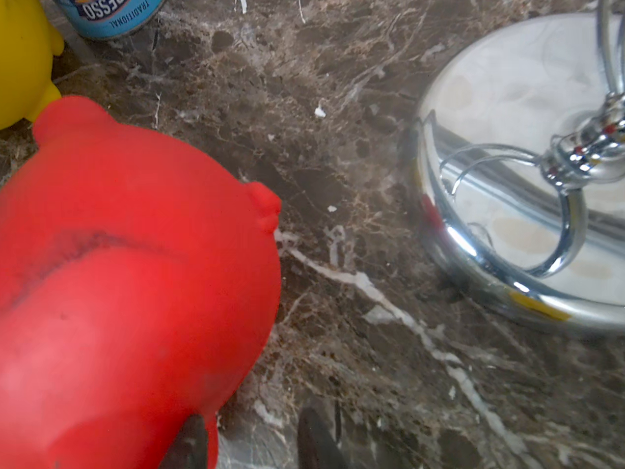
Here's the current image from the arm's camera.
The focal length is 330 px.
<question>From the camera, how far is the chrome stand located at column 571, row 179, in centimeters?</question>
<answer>16</answer>
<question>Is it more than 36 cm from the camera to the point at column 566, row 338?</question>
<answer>No.</answer>
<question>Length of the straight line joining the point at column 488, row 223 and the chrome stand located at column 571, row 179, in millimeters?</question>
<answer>38</answer>
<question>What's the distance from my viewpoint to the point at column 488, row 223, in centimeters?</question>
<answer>16</answer>
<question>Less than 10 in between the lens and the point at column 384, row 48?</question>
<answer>Yes.</answer>
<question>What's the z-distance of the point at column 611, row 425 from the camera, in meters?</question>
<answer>0.16</answer>
